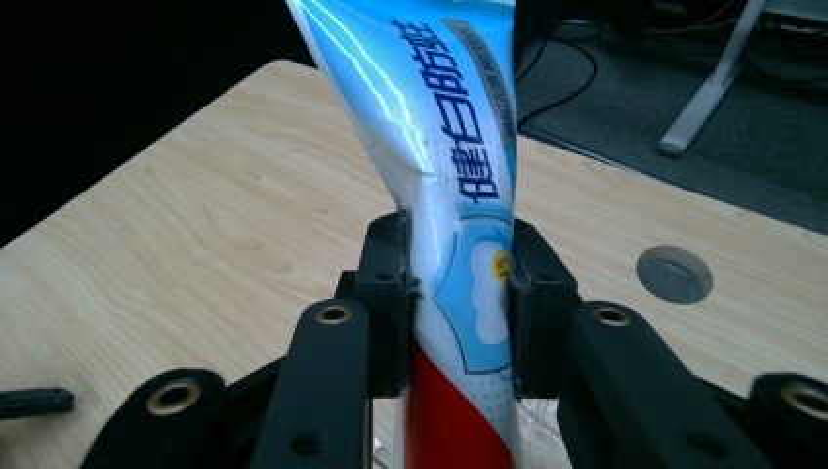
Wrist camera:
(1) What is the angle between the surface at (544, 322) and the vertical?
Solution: 34°
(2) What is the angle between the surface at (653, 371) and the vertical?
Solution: 58°
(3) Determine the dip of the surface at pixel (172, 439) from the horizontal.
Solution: 34°
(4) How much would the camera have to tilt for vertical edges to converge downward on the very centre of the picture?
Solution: 39°
